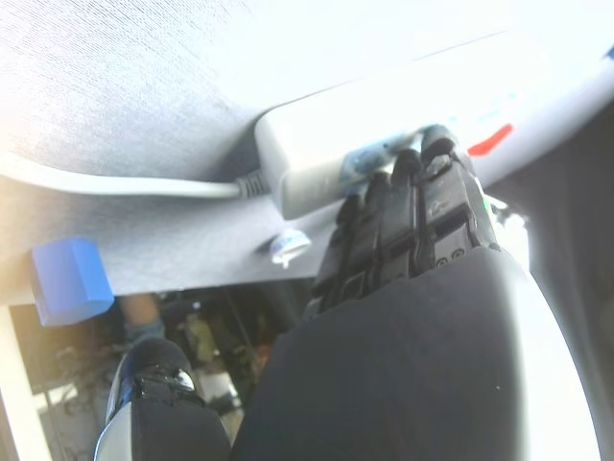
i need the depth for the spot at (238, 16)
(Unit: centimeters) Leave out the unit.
9.3

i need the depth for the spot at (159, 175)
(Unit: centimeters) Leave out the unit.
13.7

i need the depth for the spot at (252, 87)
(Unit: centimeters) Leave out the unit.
12.0

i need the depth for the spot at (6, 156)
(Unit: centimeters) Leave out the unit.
9.3

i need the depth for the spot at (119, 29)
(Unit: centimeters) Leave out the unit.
8.0

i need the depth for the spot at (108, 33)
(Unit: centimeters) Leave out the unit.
8.0

